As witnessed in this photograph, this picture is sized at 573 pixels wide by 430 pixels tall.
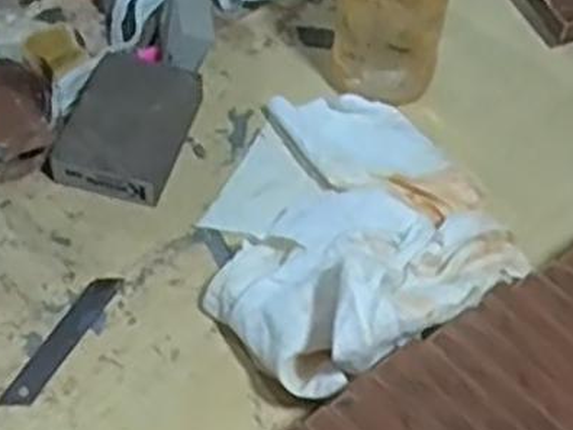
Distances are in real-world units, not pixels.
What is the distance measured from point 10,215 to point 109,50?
0.138 metres

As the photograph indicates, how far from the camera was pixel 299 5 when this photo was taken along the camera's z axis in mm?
757

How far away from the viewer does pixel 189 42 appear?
0.675 metres

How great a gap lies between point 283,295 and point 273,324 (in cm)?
1.8

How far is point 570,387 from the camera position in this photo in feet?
1.663

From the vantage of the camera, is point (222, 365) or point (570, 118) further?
point (570, 118)

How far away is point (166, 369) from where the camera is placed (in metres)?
0.567

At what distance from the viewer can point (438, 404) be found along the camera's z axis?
49.4 centimetres

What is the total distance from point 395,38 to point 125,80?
0.594 ft

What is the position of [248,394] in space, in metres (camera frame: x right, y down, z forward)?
(-0.021, 0.099, 0.557)

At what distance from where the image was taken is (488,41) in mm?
754

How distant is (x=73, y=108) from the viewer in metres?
0.668

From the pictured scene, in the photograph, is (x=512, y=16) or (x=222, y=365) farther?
(x=512, y=16)

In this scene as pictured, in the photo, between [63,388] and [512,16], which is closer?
[63,388]

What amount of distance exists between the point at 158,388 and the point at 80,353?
1.96 inches

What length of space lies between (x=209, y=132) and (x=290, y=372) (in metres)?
0.211

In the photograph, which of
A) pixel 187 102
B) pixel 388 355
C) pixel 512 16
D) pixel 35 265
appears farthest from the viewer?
pixel 512 16

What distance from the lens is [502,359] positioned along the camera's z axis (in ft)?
1.684

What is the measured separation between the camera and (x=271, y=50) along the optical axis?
732 millimetres

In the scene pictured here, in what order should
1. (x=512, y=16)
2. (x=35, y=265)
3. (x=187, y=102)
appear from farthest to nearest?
1. (x=512, y=16)
2. (x=187, y=102)
3. (x=35, y=265)

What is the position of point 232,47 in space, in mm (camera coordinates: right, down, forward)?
(-39, -120, 730)

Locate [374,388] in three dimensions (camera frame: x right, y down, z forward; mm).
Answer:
(44, 86, 499)
